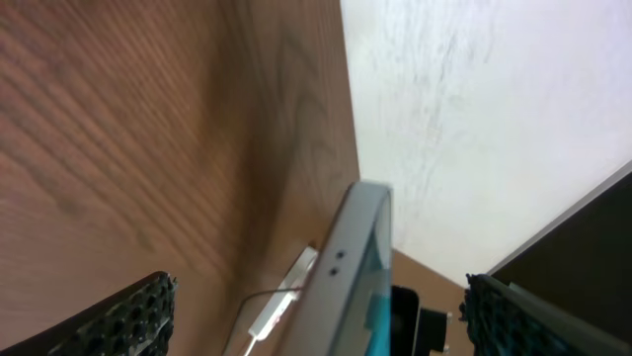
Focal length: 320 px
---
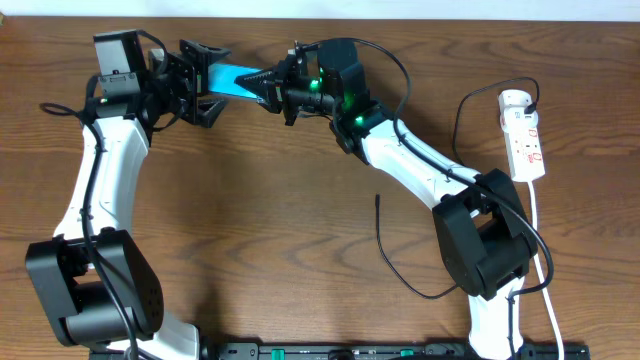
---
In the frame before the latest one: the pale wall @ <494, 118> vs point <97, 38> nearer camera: point <97, 38>
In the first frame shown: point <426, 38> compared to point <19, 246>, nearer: point <19, 246>
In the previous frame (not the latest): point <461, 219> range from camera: 666 mm
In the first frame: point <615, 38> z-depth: 264 mm
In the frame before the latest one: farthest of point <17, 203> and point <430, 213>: point <430, 213>
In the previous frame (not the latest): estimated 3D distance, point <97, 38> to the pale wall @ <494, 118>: 414 mm
